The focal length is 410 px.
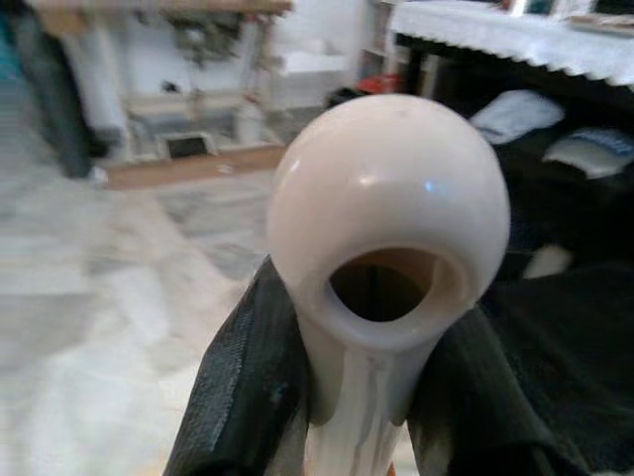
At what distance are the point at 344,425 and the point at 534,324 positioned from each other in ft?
3.217

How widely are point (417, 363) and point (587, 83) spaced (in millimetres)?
1309

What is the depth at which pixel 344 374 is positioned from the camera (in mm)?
63

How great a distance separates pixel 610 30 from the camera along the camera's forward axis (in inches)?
39.92

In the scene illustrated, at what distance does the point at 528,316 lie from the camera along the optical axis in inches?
36.41

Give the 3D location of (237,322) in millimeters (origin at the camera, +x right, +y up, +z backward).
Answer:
(-14, -14, -65)

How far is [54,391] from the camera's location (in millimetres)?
950

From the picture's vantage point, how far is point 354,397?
0.217ft

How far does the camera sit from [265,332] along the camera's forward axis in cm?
6.2

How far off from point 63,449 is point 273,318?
3.487ft

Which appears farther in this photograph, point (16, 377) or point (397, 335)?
point (16, 377)

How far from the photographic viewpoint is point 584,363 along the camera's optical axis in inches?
33.57

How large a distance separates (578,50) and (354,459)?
1.319 metres

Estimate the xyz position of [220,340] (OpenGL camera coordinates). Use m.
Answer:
(-0.016, -0.016, -0.064)

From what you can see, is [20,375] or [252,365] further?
[20,375]

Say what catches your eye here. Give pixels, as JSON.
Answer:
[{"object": "knob", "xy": [385, 209]}]

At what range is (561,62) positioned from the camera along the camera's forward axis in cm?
111.8
